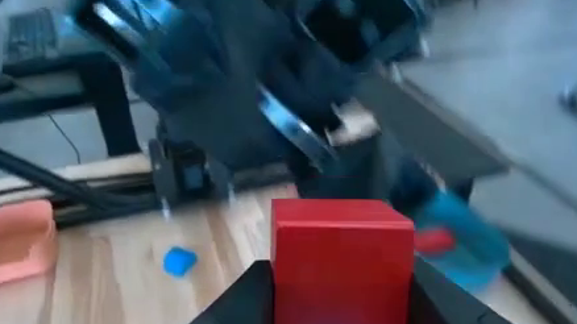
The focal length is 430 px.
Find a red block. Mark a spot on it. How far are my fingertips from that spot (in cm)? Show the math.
Where the fingertips would meet: pixel (321, 279), depth ≈ 10.9 cm
Red block: pixel (343, 239), depth ≈ 9.0 cm
Forward = object depth − fingertip depth = 9.0 − 10.9 = -1.9 cm
Right of the fingertips ≈ 0.3 cm
Down from the fingertips ≈ -1.2 cm
Total distance = √(forward² + right² + down²) = √((-1.9)² + 0.3² + (-1.2)²) = 2.3 cm
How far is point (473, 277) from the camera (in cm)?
55.1
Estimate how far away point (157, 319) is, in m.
0.537
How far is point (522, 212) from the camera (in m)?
2.114
